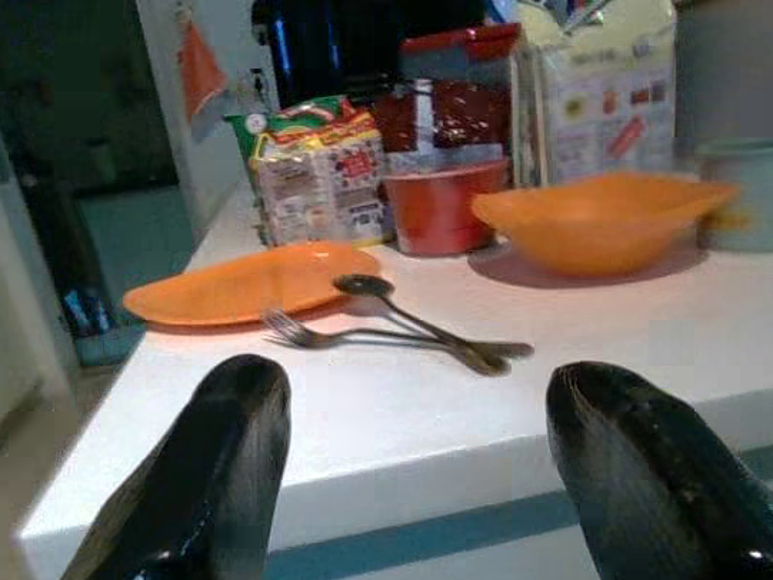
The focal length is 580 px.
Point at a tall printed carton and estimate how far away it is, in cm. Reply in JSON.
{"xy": [602, 89], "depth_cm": 52.3}
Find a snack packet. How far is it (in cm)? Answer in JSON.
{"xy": [322, 170], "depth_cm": 59.9}
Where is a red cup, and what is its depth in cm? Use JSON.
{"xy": [445, 209], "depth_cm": 52.5}
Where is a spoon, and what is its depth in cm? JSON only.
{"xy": [409, 316], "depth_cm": 38.9}
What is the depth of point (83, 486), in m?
0.27
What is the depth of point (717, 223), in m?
0.45
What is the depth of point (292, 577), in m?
0.28
